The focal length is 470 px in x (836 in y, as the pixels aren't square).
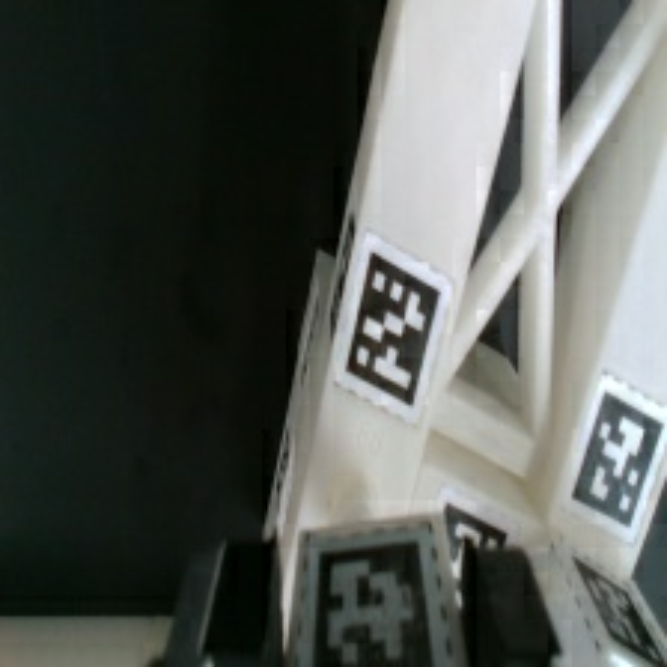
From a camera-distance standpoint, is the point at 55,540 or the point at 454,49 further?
the point at 55,540

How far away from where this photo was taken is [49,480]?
0.237 meters

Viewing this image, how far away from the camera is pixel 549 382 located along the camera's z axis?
13.8 centimetres

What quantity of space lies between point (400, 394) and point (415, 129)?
0.039 m

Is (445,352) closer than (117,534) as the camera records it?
Yes

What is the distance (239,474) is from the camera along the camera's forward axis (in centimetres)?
24.1

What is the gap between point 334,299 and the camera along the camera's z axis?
0.131m

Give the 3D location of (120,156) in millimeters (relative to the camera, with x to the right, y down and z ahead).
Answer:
(-97, -43, 210)

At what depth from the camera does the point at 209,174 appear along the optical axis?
213 millimetres

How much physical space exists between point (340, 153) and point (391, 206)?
0.101 metres

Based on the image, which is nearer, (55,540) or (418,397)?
(418,397)

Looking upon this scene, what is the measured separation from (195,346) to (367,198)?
137 millimetres

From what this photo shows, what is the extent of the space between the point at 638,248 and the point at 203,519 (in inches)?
7.99

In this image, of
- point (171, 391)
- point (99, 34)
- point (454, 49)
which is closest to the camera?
point (454, 49)

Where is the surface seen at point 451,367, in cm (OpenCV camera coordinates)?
(3.2, 0.6, 13.3)

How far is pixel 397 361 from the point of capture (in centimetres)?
12.5

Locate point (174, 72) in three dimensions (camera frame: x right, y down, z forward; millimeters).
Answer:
(-71, -62, 204)

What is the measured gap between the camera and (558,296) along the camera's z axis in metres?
0.147

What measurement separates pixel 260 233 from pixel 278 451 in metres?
0.064

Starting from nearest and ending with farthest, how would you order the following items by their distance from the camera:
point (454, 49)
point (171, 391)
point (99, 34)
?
point (454, 49), point (99, 34), point (171, 391)

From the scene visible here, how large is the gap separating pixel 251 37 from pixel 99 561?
0.170m

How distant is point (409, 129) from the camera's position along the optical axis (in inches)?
4.47

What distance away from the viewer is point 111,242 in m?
0.217
